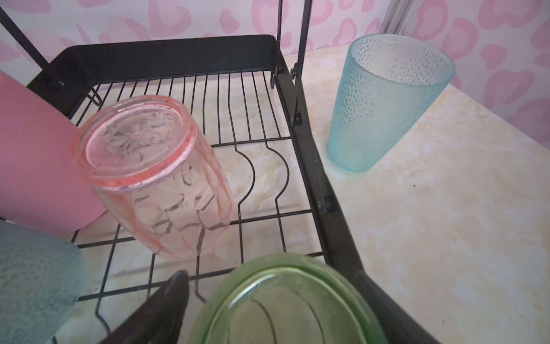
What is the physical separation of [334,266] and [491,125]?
1.088 ft

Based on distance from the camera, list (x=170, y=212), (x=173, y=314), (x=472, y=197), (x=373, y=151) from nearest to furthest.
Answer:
(x=173, y=314)
(x=170, y=212)
(x=373, y=151)
(x=472, y=197)

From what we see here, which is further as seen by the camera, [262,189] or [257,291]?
[262,189]

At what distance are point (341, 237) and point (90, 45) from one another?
0.38m

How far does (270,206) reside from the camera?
19.6 centimetres

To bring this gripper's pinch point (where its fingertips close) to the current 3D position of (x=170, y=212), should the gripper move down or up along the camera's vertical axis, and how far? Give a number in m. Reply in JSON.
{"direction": "up", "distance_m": 0.029}

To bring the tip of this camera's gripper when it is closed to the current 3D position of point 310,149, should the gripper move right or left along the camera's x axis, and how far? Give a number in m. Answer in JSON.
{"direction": "right", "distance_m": 0.036}

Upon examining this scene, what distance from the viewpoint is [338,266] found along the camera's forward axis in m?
0.14

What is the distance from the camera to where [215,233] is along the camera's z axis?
0.16 m

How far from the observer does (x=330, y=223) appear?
146mm

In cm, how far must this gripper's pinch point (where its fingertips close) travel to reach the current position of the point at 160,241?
7.9

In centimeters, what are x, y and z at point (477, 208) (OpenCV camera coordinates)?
(22.5, 3.6, 20.6)

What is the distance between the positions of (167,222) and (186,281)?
38 mm

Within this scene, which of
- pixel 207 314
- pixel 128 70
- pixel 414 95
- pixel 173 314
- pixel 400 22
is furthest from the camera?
pixel 400 22

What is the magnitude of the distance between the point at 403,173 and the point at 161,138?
0.836ft

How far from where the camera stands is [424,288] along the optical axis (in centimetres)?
16.5

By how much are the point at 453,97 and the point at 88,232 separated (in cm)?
51.0

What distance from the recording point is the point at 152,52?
0.28 meters

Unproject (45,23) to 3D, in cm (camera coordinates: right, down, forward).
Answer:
(-31.8, -20.0, 27.5)

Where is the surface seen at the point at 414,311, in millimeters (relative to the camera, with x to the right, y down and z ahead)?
(120, 106, 156)

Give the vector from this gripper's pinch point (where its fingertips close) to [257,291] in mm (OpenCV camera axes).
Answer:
(-3, -13, -28)

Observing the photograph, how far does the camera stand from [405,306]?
0.16 meters

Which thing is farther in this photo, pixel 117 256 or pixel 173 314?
pixel 117 256

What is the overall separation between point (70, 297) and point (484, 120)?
505mm

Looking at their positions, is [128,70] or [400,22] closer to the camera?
[128,70]

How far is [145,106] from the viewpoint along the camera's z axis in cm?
11.8

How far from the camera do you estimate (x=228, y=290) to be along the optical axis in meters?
0.06
